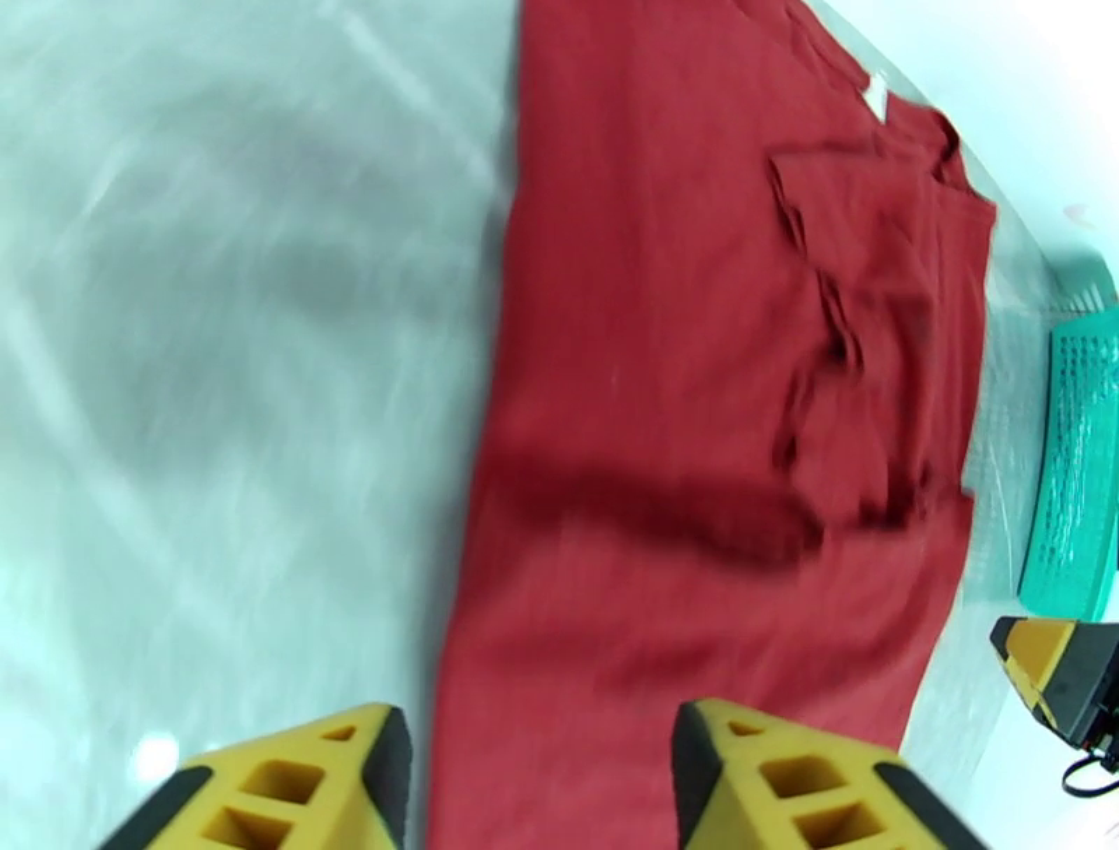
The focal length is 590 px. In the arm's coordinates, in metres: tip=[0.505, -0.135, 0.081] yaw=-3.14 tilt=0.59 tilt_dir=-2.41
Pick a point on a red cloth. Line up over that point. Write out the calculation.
Red cloth: at (721, 506)
Going straight down, the gripper lands at: (437, 596)
Offset right in the picture ≈ 0.092 m
Offset up in the picture ≈ 0.017 m
Picture right, in the arm's axes = (cos(yaw), sin(yaw)) = (cos(-3.14), sin(-3.14)) = (-1.000, -0.002)
Picture up, in the arm's axes = (-sin(yaw), cos(yaw)) = (0.002, -1.000)
Move = offset right × picture right + offset up × picture up = 0.092 × (-1.000, -0.002) + 0.017 × (0.002, -1.000) = (-0.092, -0.017) m
Target = tip + move = (0.505, -0.135) + (-0.092, -0.017) = (0.413, -0.152) m
Length of the move = √((-0.092)² + (-0.017)²) = 0.094 m
Lined up before moving (within 0.02 m)? 0.094 ≥ 0.02, so no
